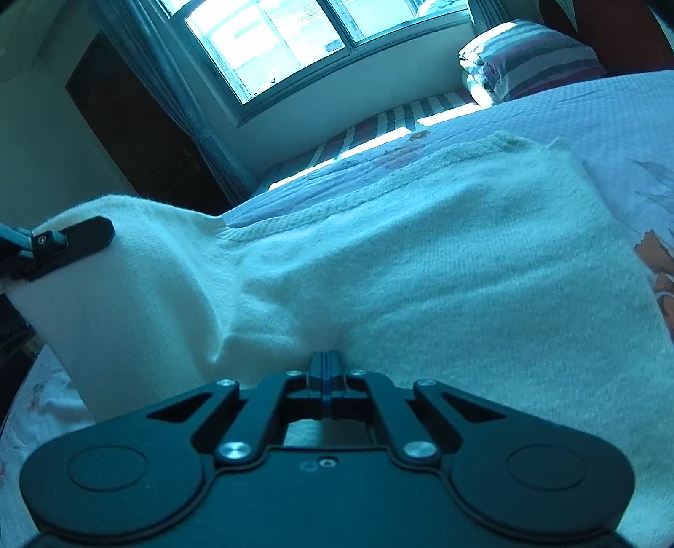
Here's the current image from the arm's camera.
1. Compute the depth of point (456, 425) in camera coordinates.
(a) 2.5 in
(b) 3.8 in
a
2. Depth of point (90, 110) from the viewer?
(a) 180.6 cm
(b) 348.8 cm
a
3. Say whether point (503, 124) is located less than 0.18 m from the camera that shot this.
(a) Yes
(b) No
b
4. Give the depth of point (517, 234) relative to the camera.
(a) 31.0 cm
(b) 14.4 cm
b
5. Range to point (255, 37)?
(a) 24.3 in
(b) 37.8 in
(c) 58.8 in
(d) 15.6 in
c
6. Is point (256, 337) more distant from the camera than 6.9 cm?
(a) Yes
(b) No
a
